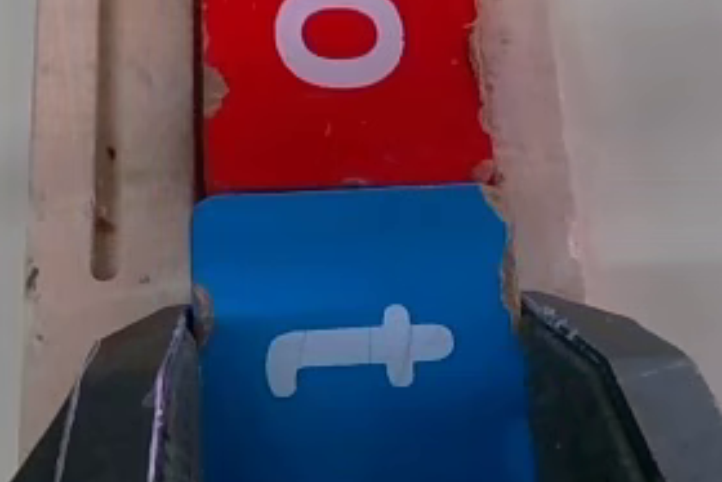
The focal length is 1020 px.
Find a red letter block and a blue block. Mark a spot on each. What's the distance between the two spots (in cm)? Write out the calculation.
Red letter block: at (336, 37), depth ≈ 11.4 cm
Blue block: at (388, 416), depth ≈ 9.6 cm
Offset across the image ≈ 4.0 cm
Depth offset = 11.4 − 9.6 = 1.8 cm
Total distance = √(offset across the image² + depth offset²) = √(4.0² + 1.8²) = 4.4 cm
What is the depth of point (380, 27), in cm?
11.4
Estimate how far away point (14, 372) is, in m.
0.111
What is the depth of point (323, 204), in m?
0.104
